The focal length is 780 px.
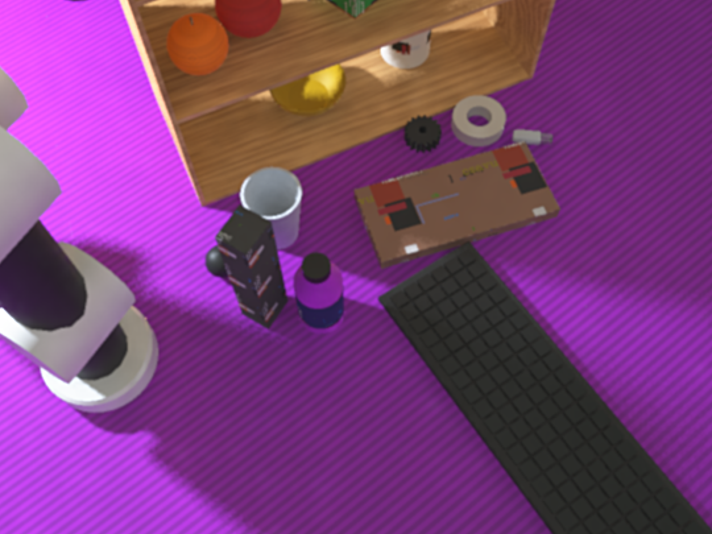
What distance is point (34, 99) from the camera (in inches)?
41.24

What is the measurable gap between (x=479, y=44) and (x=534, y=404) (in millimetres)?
504

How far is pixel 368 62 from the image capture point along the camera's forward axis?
1061 mm

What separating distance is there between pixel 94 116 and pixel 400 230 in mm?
446

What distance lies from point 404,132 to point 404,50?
0.11 meters

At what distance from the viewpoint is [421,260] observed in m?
0.94

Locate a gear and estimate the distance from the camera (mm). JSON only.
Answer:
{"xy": [422, 133], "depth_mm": 994}

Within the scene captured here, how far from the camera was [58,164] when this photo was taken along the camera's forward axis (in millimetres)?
1001

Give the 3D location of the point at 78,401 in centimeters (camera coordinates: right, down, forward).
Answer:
(-29.7, 14.4, 82.8)

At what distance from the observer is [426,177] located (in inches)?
37.92

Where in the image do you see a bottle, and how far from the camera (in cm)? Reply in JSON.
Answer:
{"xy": [319, 293], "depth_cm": 81.0}

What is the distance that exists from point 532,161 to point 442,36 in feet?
0.78

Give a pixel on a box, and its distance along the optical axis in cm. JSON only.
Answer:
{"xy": [454, 203], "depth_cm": 94.6}

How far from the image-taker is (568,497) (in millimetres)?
800

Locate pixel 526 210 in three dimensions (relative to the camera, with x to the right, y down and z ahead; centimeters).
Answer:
(20.3, -6.8, 94.2)

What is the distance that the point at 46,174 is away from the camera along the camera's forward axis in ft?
1.87

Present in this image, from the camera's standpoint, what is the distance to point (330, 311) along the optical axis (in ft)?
2.77

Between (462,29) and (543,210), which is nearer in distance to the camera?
(543,210)

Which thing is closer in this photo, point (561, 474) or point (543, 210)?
point (561, 474)
